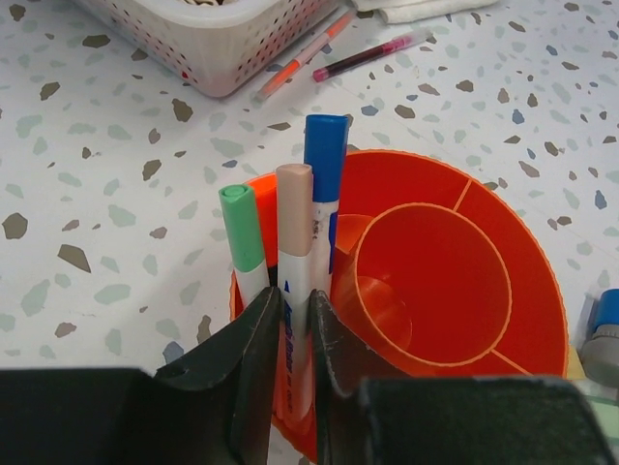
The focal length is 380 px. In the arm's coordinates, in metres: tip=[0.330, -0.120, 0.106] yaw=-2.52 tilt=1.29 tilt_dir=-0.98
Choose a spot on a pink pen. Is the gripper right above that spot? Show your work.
Pink pen: at (411, 39)
Spot straight below the gripper: (294, 297)
Offset right in the picture ≈ 0.117 m
Offset up in the picture ≈ 0.292 m
Picture right, in the arm's axes = (cos(yaw), sin(yaw)) = (cos(-2.52), sin(-2.52)) = (-0.813, -0.582)
Picture up, in the arm's axes = (-sin(yaw), cos(yaw)) = (0.582, -0.813)
Move = offset right × picture right + offset up × picture up = 0.117 × (-0.813, -0.582) + 0.292 × (0.582, -0.813) = (0.075, -0.305) m
Target = tip + move = (0.330, -0.120) + (0.075, -0.305) = (0.405, -0.425) m
Length of the move = √(0.075² + (-0.305)²) = 0.314 m
Lined up (within 0.02 m)? 0.314 ≥ 0.02, so no
